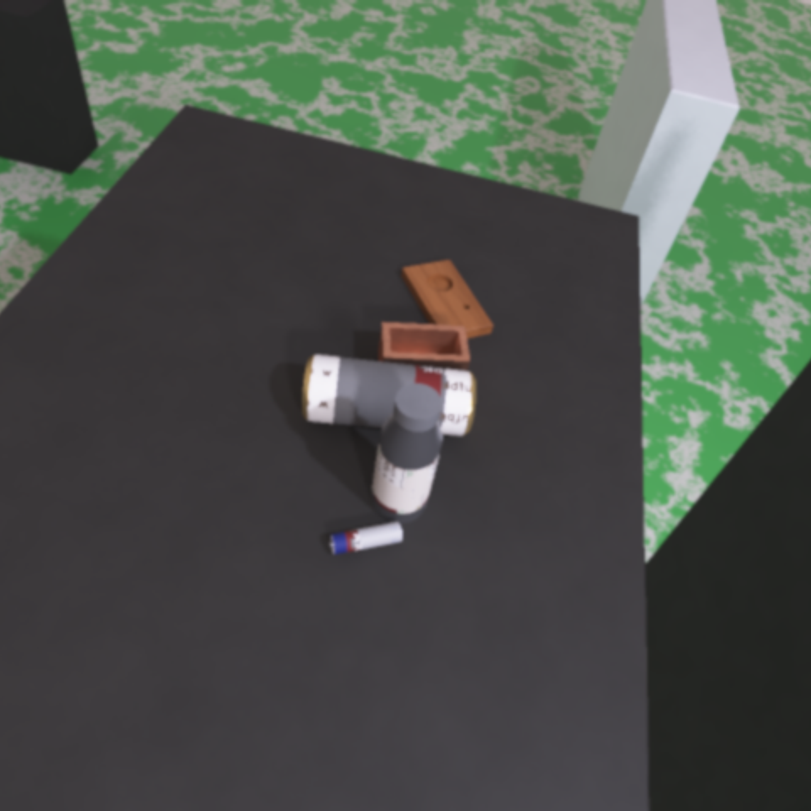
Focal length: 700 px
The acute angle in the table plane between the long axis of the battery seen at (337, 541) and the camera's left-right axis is 15°.
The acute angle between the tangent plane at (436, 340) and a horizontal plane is 90°.
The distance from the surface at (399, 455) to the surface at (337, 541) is 8 centimetres.
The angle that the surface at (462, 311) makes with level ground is 1°.
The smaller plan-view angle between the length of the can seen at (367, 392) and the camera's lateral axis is 2°.
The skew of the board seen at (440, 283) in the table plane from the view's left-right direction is 67°.
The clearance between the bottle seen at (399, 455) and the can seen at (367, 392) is 3 centimetres.
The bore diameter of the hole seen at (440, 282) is 3 centimetres.
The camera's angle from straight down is 40°.
